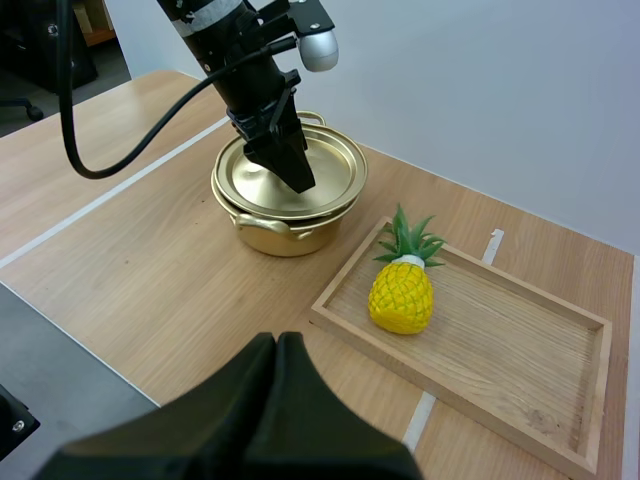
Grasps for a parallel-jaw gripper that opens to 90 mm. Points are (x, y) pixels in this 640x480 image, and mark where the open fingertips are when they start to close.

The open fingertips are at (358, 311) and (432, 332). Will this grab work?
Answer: No

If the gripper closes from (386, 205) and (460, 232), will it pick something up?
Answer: No

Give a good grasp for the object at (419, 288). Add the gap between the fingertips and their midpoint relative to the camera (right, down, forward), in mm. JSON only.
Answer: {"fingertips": [[368, 264], [437, 282]], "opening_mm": 72, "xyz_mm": [79, 30, 395]}

